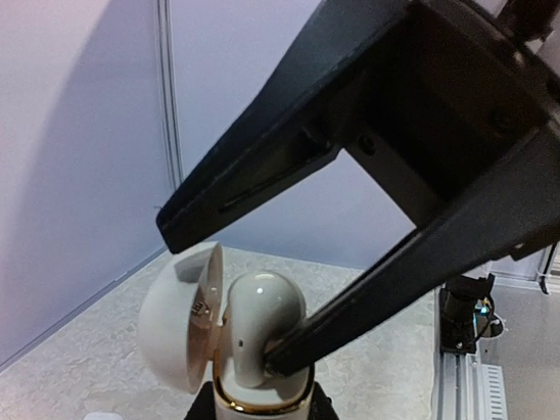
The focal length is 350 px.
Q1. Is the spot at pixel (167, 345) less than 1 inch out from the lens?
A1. no

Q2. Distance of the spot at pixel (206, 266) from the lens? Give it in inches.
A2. 3.0 inches

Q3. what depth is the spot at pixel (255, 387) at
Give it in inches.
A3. 2.5 inches

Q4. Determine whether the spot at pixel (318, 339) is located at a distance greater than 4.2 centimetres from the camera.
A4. yes

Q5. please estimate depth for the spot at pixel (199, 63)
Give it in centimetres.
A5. 85.0 centimetres

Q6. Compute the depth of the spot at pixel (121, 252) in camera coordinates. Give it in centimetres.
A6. 81.1 centimetres

